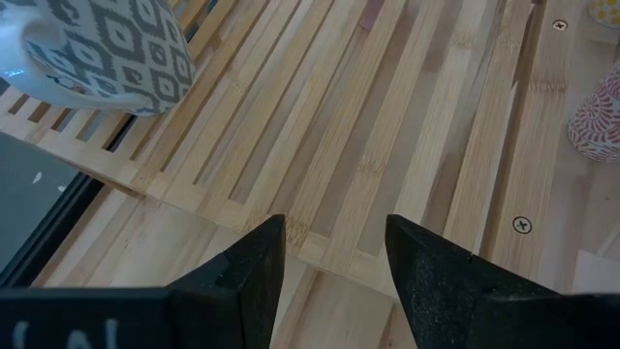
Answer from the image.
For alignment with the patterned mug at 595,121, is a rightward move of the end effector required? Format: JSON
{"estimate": true}
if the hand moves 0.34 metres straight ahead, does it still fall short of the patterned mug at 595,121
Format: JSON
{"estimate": false}
